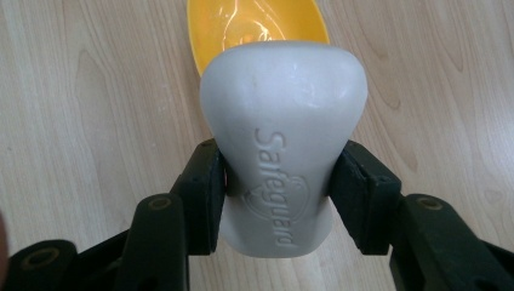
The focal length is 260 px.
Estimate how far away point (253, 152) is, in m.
0.08
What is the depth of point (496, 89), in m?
0.22
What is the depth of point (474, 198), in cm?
20.7
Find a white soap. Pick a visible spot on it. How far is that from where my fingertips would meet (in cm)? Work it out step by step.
Where the fingertips would meet: pixel (277, 160), depth: about 11.2 cm
White soap: pixel (284, 87), depth: about 7.0 cm
Forward = object depth - fingertip depth = 7.0 - 11.2 = -4.2 cm
Right of the fingertips: about -0.2 cm
Down from the fingertips: about -2.2 cm
Straight-line distance = sqrt(forward^2 + right^2 + down^2) = sqrt((-4.2)^2 + (-0.2)^2 + (-2.2)^2) = 4.7 cm
